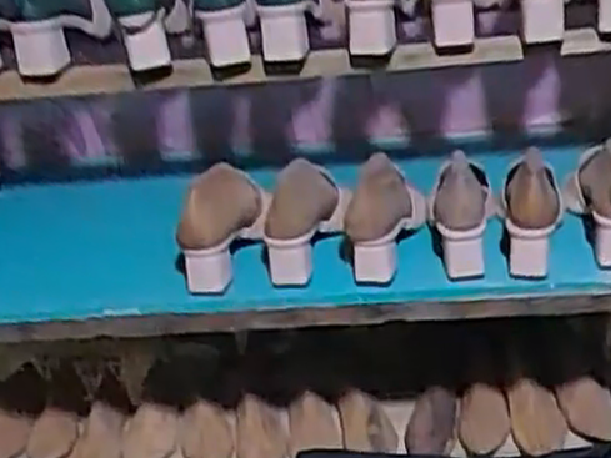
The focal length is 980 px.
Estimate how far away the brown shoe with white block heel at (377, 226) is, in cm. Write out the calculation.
Endpoints: (399, 168), (356, 282)
True span ≈ 14.2 cm
Span in the image = sqrt((399 - 356)^2 + (282 - 168)^2) = 122 px
Distance from the camera = focal length * true span / span in the image = 980 * 14.2 / 122 = 114.1 cm
